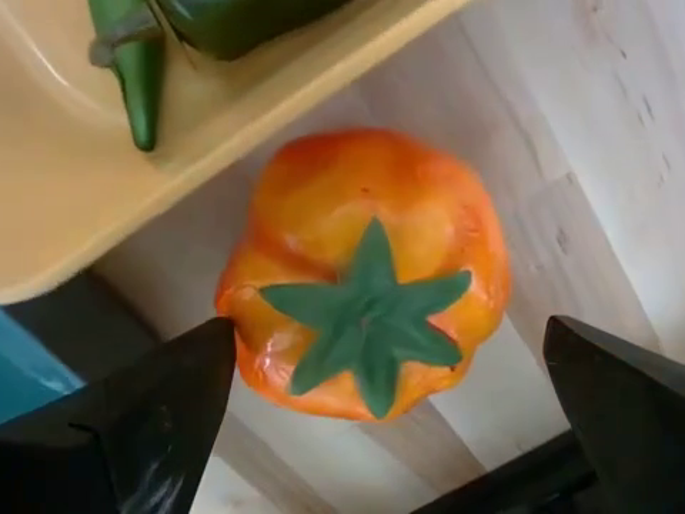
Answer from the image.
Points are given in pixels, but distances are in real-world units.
The straight-line distance between the spot at pixel x=591, y=359 and the spot at pixel x=323, y=376 is 5.3 centimetres.
Measured from the camera, the spot at pixel x=478, y=307 is 10.3 centimetres away.
The spot at pixel x=336, y=127 is at a depth of 14.4 centimetres.
Weighing the spot at pixel x=323, y=376 against the spot at pixel x=658, y=439 for camera distance, the nearer is the spot at pixel x=658, y=439.
Going straight from the spot at pixel x=658, y=439 to the spot at pixel x=336, y=127 covers 11.3 centimetres.
The photo places the spot at pixel x=591, y=359 at a depth of 8.7 centimetres.
